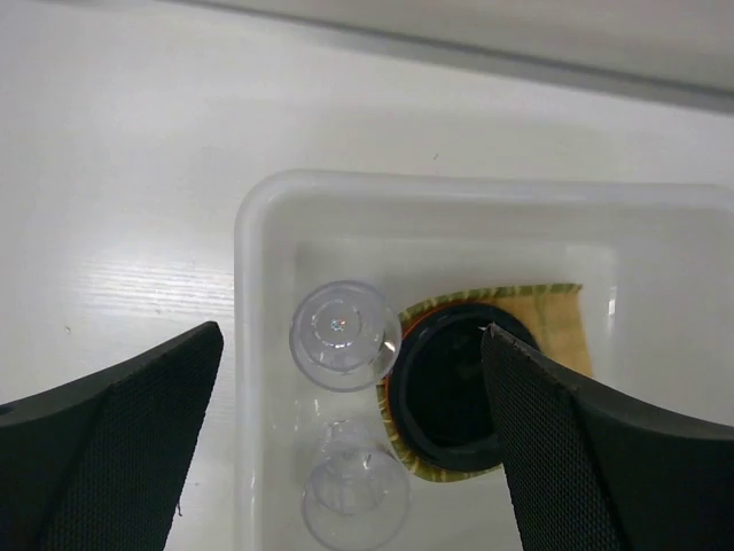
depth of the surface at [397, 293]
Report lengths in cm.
From where the picture was taken, the surface at [397, 293] is about 43 centimetres away.
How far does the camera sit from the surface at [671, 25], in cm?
The surface at [671, 25] sits 40 centimetres from the camera.
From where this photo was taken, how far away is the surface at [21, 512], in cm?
The surface at [21, 512] appears at a camera distance of 7 centimetres.
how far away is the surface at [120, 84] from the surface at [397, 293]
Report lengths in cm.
The distance separating the surface at [397, 293] and the surface at [120, 84] is roughly 31 centimetres.
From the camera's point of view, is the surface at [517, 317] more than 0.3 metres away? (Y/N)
Y
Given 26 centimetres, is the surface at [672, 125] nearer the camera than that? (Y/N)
N
